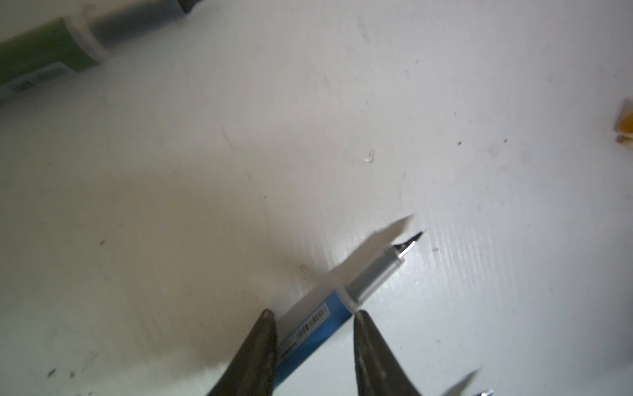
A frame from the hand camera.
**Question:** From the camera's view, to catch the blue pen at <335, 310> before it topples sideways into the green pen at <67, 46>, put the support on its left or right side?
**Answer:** left

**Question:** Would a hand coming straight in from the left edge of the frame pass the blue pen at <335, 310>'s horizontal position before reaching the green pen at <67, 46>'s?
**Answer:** no

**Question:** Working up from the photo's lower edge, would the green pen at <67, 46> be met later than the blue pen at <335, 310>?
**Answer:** yes

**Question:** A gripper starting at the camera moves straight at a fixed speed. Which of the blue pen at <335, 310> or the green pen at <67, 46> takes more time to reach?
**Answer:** the blue pen

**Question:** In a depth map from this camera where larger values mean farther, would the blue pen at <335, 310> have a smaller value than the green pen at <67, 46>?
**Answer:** no

